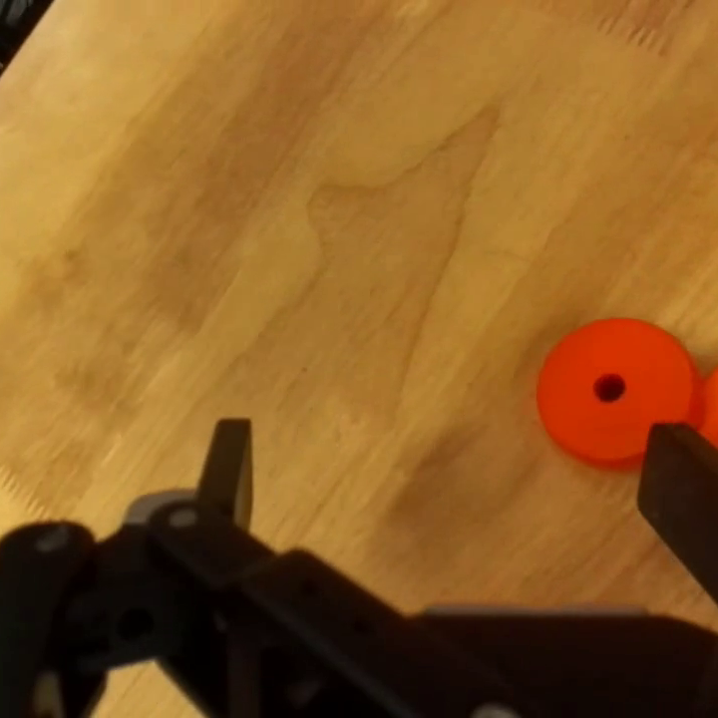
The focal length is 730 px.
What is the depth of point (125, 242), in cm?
25.1
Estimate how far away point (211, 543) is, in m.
0.109
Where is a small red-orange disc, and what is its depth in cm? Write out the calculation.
Location: (618, 382)
Endpoints: (551, 438), (680, 343)
Size in pixels = √((680 − 551)² + (438 − 343)²) = 160 px
True size ≈ 3.7 cm
Depth = focal length × true size ÷ size in pixels = 730 × 3.7 ÷ 160 = 16.9 cm
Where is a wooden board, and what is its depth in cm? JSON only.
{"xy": [281, 210], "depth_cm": 23.4}
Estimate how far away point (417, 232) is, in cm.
21.6
